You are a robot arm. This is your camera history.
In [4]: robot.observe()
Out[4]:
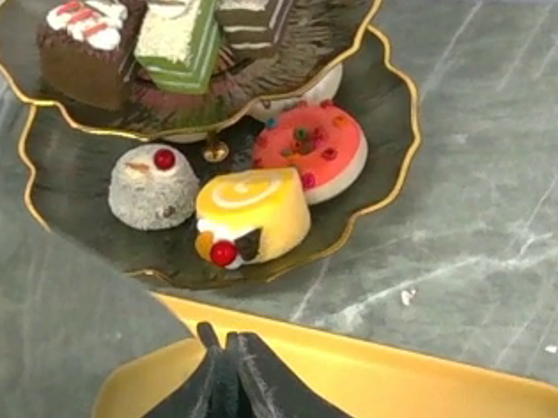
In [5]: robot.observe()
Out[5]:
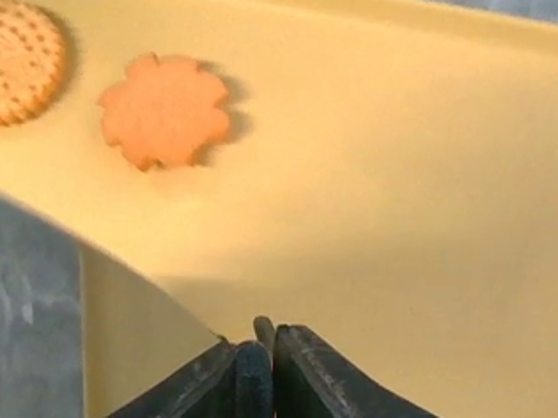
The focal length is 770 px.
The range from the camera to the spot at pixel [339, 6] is 29 cm.
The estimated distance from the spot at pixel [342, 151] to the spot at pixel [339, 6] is 6 cm.
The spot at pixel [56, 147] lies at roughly 27 cm from the camera.
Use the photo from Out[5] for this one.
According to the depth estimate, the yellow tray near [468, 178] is 28 cm from the camera.
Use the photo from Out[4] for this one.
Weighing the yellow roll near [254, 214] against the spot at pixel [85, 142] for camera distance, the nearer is the yellow roll near [254, 214].
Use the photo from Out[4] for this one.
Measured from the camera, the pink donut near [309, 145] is 46 cm away.
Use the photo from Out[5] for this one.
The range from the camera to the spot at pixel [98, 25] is 28 cm.
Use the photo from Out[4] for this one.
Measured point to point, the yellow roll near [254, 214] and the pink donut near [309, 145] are 7 cm apart.
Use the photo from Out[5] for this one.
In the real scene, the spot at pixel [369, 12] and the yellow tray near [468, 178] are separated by 7 cm, point to point.
